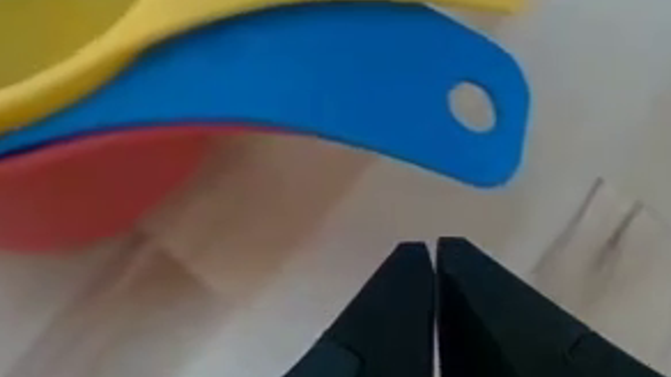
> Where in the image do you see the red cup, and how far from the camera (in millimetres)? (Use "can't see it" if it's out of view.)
(33,191), 136 mm
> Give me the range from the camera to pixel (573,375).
About 66 mm.
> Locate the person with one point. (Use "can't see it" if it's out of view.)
can't see it
